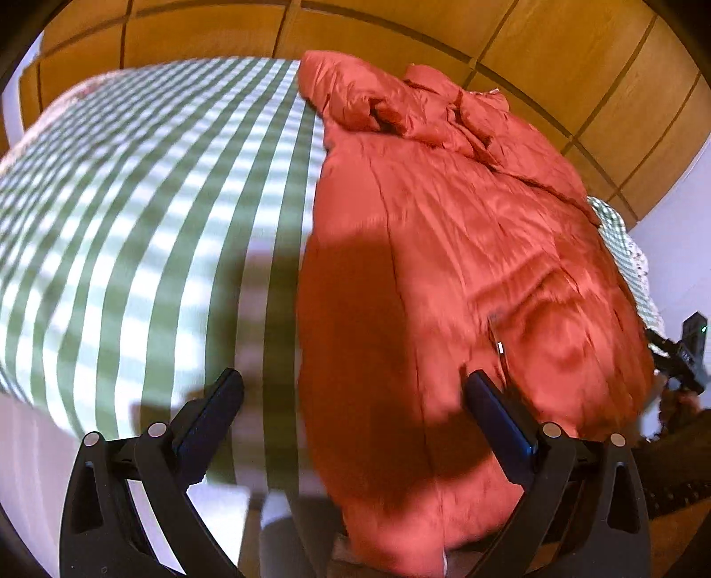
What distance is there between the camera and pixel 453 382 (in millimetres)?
98

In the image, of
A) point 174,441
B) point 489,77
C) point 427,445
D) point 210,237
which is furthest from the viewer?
point 489,77

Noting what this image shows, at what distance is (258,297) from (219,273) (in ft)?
0.072

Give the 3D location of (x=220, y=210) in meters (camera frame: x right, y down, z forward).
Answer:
(-0.072, -0.045, 0.128)

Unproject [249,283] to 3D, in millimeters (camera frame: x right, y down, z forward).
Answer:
(-46, -5, 113)

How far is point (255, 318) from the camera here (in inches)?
4.18

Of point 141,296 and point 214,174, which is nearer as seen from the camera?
point 141,296

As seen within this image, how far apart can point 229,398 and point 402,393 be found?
0.061 meters

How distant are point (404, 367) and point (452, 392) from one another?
0.022 metres

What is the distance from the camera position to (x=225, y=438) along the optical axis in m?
0.079

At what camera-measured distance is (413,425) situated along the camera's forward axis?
87mm

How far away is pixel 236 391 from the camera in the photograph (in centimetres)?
8.6

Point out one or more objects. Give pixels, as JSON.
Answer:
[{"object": "red garment", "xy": [444, 248]}, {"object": "wooden wall", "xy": [577, 67]}, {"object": "bed", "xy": [133, 213]}]

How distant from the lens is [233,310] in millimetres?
105

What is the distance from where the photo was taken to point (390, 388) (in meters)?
0.093

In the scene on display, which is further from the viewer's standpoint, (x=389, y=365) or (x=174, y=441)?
(x=389, y=365)

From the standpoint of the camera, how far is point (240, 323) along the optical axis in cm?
10.3
